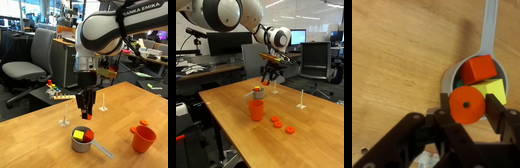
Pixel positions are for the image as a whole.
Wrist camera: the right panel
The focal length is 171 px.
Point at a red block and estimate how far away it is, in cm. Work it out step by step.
Position in the image: (482, 68)
Endpoints: (460, 75), (493, 63)
Apparent size = sqrt((493 - 460)^2 + (75 - 63)^2) = 35 px
Actual size ≈ 4.5 cm
Depth = focal length * actual size / apparent size = 171 * 4.5 / 35 = 22.0 cm
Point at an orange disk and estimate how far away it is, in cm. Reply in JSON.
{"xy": [465, 115], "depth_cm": 16.4}
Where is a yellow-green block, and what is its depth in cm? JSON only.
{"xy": [495, 89], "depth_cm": 22.1}
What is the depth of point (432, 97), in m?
0.269
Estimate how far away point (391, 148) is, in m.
0.089
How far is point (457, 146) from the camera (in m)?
0.085
